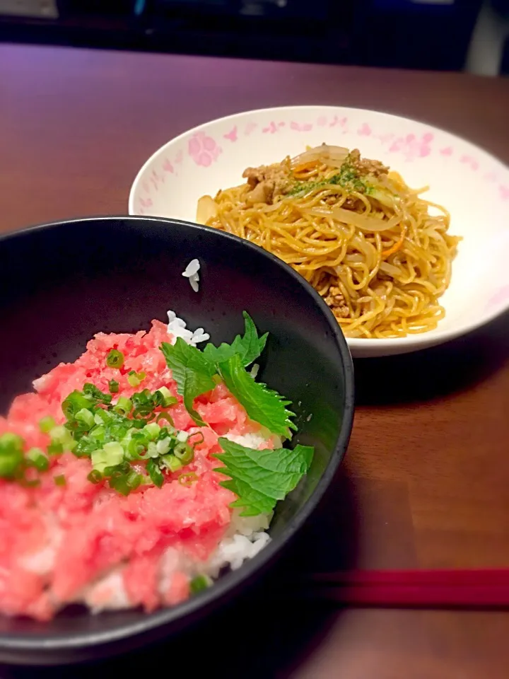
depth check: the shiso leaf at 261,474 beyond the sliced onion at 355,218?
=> nope
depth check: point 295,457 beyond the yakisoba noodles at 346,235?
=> nope
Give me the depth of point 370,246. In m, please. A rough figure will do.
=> approximately 0.50 m
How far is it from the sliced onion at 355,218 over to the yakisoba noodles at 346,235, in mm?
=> approximately 12 mm
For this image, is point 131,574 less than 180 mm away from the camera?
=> nope
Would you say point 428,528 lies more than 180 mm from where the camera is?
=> yep
